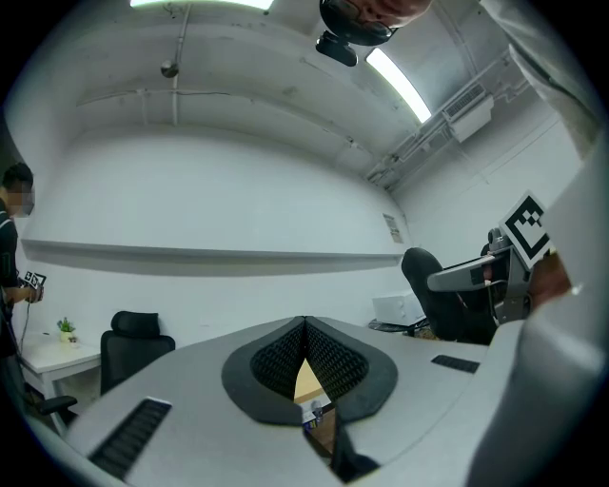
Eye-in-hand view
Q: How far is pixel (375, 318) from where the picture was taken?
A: 4.9 feet
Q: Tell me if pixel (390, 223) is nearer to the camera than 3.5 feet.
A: no
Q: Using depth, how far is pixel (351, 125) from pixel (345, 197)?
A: 4.1 feet
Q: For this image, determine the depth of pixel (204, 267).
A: 3.1 feet
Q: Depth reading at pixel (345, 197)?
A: 6.3 feet
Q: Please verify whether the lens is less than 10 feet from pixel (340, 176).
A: yes
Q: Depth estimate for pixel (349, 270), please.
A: 5.3 feet
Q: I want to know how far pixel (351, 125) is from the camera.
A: 6.0 feet
